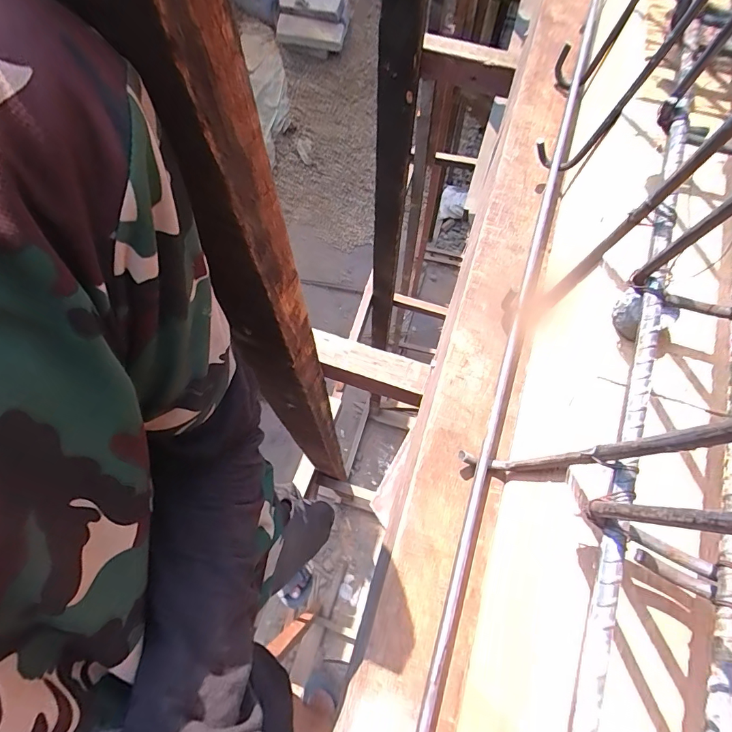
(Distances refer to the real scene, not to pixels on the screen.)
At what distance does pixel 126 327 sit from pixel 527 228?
409mm

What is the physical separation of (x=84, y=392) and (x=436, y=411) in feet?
0.925

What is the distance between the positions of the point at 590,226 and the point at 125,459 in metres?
0.525

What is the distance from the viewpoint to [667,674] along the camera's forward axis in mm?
232

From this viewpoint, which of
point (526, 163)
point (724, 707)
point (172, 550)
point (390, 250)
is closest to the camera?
point (724, 707)

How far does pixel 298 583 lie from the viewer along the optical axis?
1.164m

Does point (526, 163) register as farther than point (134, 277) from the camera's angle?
Yes

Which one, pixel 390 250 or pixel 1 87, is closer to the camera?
pixel 1 87

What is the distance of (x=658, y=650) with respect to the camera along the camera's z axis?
236mm

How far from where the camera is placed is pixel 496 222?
1.511 feet

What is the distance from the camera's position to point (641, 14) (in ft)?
1.494

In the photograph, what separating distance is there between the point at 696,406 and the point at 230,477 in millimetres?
321

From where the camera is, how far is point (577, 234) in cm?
51.7

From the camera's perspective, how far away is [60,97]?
12.4 cm

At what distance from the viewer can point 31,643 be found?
0.184 metres

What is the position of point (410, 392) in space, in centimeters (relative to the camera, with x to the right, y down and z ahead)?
(5.5, 3.3, 53.0)

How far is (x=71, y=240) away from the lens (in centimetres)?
13.9

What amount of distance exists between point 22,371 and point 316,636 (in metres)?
2.827

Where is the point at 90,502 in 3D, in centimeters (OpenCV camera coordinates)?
(-11.7, 5.8, 18.2)

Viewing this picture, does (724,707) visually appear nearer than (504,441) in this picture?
Yes

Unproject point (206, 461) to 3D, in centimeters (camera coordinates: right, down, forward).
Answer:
(-10.2, 6.1, 27.4)

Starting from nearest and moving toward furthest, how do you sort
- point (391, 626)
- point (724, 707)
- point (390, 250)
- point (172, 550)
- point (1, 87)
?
point (1, 87) < point (724, 707) < point (172, 550) < point (391, 626) < point (390, 250)

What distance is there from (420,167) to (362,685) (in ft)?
5.468
